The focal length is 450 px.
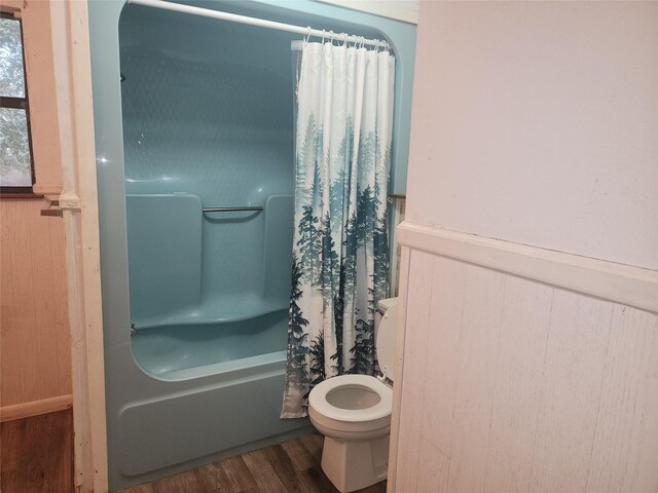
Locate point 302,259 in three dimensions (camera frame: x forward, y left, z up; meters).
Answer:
(2.09, 0.12, -0.06)

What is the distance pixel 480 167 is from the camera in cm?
78

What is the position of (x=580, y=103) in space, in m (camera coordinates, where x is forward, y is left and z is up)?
(0.63, -0.35, 0.20)

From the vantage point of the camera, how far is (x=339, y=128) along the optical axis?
206 centimetres

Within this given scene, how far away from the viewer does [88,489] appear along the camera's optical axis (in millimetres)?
1785

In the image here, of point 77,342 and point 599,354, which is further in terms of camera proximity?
point 77,342

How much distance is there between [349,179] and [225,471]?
56.3 inches

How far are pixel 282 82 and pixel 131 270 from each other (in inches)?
57.7

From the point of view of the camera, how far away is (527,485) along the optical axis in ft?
2.39

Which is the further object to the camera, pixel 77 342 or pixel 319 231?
pixel 319 231

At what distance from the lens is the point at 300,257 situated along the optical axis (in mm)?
2088

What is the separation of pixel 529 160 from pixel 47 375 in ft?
8.20

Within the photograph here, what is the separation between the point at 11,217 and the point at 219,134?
3.87ft

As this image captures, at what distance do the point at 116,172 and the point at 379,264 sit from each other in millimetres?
1262

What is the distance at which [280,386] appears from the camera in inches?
83.8

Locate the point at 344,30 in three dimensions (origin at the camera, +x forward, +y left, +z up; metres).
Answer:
(2.17, -0.08, 1.05)

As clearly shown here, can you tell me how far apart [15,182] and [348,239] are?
1.58 meters

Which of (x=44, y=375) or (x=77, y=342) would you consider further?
(x=44, y=375)

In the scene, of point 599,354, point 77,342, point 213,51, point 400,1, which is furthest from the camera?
point 213,51

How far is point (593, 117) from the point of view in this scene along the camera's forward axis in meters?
0.61

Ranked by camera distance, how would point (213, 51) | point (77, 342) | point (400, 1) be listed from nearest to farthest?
point (77, 342) < point (400, 1) < point (213, 51)

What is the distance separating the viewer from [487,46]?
75 cm

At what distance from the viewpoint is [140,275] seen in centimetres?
255
